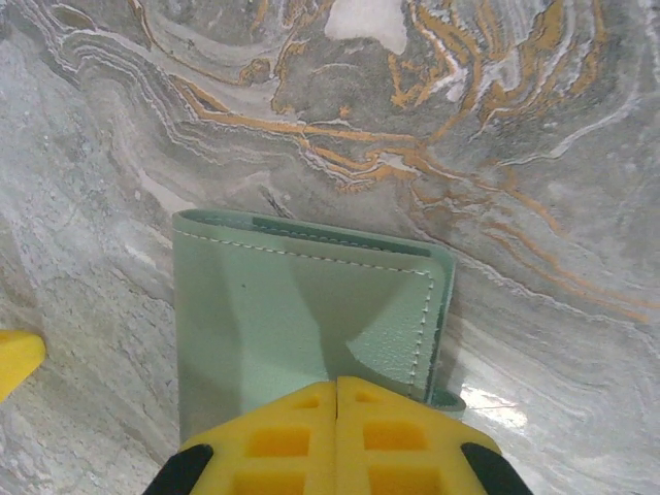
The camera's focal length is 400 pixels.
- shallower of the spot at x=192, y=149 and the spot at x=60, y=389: the spot at x=192, y=149
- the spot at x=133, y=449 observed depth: 159 mm
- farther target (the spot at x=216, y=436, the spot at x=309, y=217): the spot at x=309, y=217
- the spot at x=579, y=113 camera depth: 91 mm
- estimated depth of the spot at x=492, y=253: 103 mm
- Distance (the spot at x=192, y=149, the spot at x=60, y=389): 120 mm
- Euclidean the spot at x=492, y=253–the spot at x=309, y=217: 50 mm
